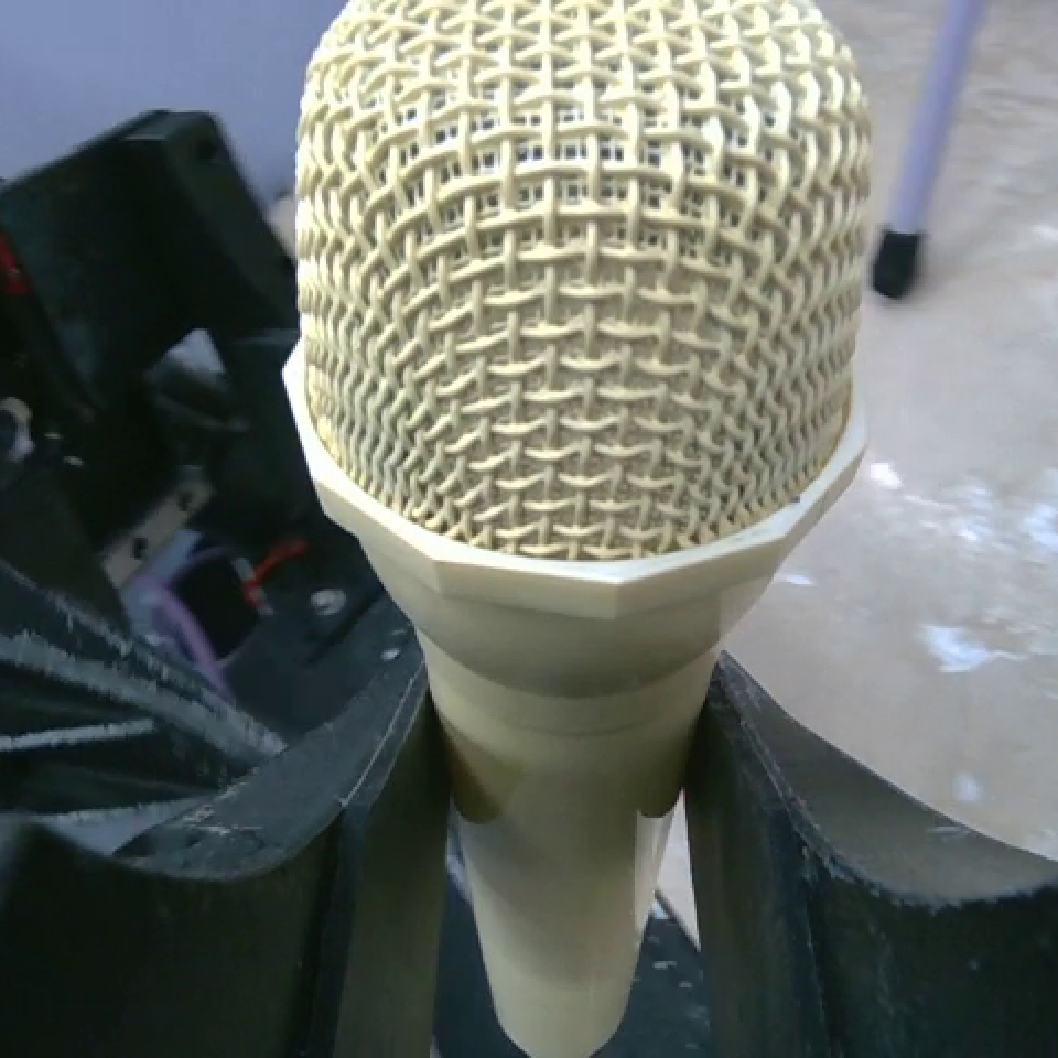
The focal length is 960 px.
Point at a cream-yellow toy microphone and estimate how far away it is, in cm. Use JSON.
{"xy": [585, 181], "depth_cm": 6.2}
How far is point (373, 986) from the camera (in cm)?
7.8
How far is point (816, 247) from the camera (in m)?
0.069
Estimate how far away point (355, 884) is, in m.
0.072
